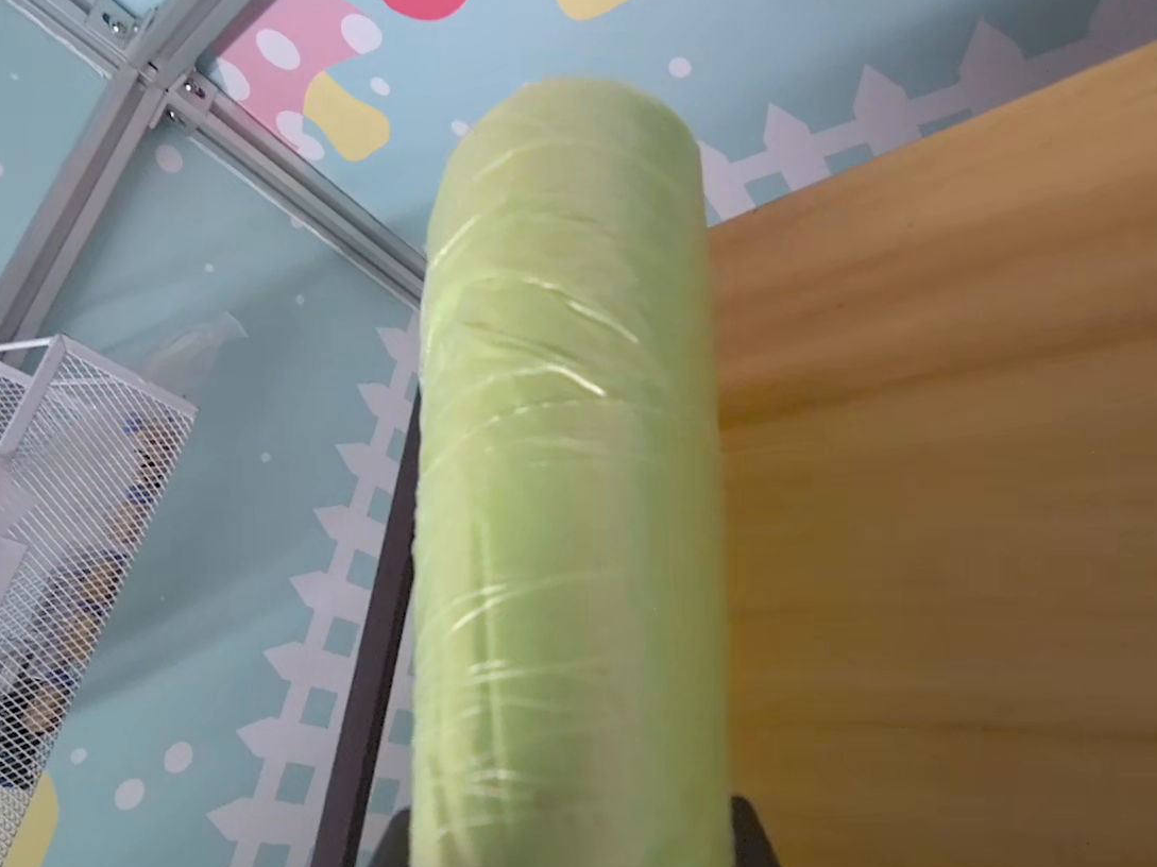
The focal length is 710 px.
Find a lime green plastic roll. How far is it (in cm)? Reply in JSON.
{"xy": [572, 818], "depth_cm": 7.3}
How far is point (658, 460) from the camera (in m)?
0.085
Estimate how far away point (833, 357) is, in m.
0.142
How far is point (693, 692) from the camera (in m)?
0.081
